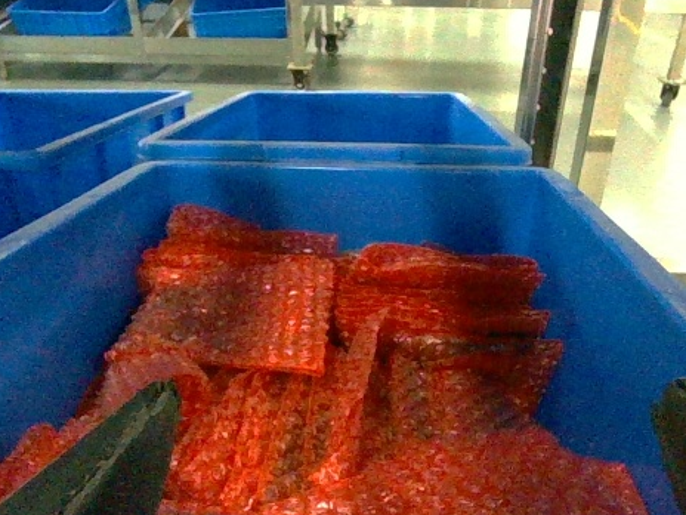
<question>The spot at (571,342) is less than 200mm from camera, true? Yes or no?</question>
<answer>no</answer>
<question>Now determine: the spot at (383,315) or the spot at (343,416), which is farther from the camera?</question>
<answer>the spot at (383,315)</answer>
<question>Compare the spot at (110,196) with the spot at (269,450): which one is closer to the camera?</question>
<answer>the spot at (269,450)</answer>
<question>Now find how far the spot at (426,336) is from the spot at (110,196). Use millimetres.</question>
<answer>239mm</answer>
<question>distance camera the spot at (516,386)
Use millimetres.</question>
<answer>399mm</answer>
